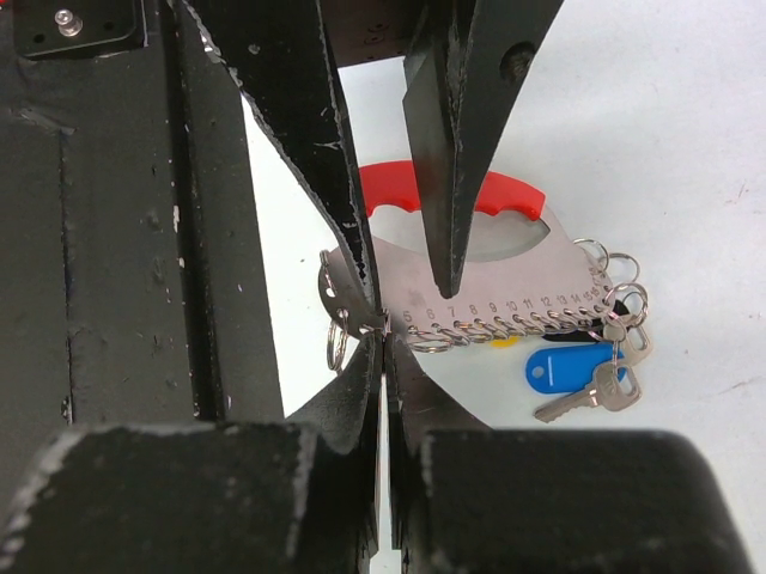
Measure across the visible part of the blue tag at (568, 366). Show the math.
Actual size: about 2.2 cm
Opposite edges: (567, 347), (571, 392)
Size in pixels = sqrt((571 - 567)^2 + (392 - 347)^2) = 45 px
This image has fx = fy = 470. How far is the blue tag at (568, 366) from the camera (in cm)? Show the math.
Distance from the camera = focal length * actual size / size in pixels = 470 * 2.2 / 45 = 23.0 cm
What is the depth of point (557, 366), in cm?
22.4
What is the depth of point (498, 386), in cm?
22.8
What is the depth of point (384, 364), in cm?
11.7
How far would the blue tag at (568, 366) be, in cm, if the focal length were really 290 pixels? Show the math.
Distance from the camera = focal length * actual size / size in pixels = 290 * 2.2 / 45 = 14.2 cm
